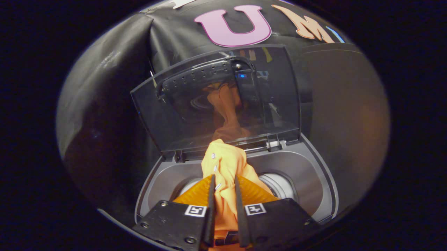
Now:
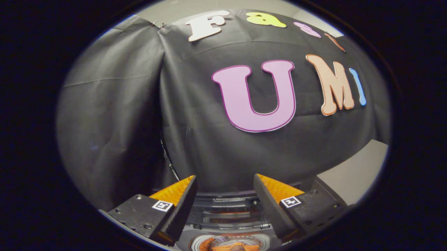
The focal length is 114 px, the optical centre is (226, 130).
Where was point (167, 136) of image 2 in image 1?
[156, 63]
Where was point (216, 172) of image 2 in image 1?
hidden
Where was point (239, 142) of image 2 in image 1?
hidden
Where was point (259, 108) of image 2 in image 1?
[237, 31]
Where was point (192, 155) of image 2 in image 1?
hidden
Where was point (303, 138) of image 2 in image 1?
[288, 54]
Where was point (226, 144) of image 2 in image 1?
hidden
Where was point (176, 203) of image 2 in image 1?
on the gripper
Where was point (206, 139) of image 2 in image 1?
hidden
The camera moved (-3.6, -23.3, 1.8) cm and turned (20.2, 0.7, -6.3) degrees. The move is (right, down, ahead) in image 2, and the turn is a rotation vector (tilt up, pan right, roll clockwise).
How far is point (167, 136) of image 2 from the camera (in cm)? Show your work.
Same point in image 1: (156, 63)
Lens distortion: too large to triangulate
Depth by eye ≈ 37.5 cm
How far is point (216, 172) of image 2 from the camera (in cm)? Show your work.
Same point in image 1: hidden, so can't triangulate
Depth by eye ≈ 47.6 cm
